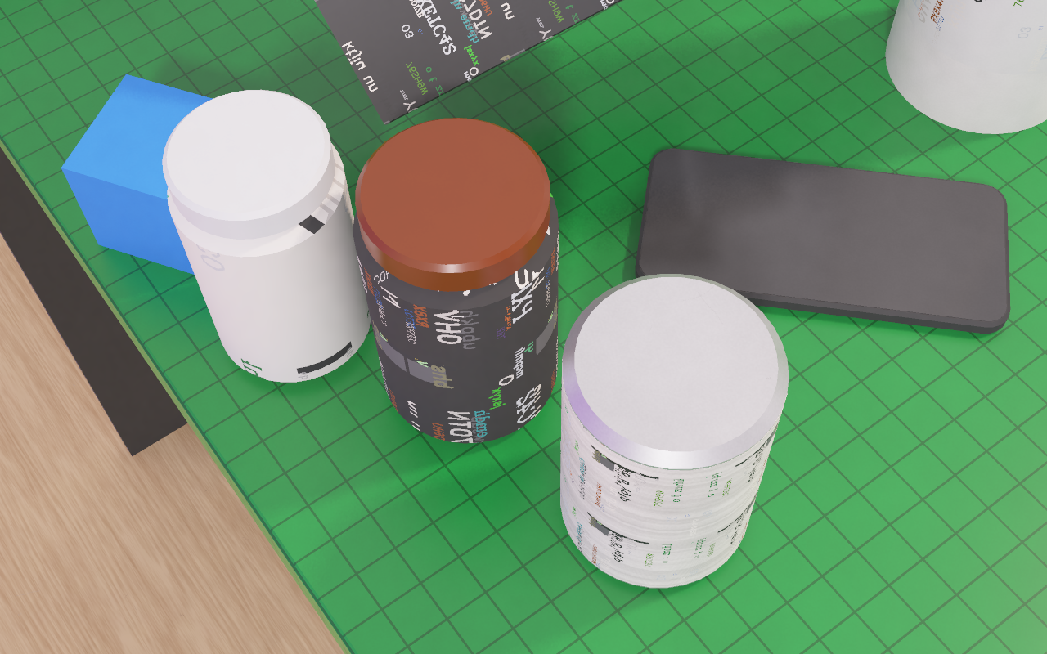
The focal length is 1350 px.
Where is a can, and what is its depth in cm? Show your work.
Pixel: (667, 426)
Edge pixels: (561, 429), (775, 432)
Apparent span = sqrt((775 - 561)^2 + (432 - 429)^2) = 214 px
True span: about 7.1 cm
Distance from the camera = focal length * true span / apparent span = 1350 * 7.1 / 214 = 44.8 cm
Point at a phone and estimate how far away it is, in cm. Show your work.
Pixel: (830, 239)
Edge pixels: (642, 216), (1009, 262)
Apparent span = sqrt((1009 - 642)^2 + (262 - 216)^2) = 370 px
True span: about 15.8 cm
Distance from the camera = focal length * true span / apparent span = 1350 * 15.8 / 370 = 57.6 cm
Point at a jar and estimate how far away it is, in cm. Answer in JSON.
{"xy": [268, 233], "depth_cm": 47.6}
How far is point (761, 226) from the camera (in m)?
0.593
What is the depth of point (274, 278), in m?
0.495
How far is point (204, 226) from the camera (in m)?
0.476
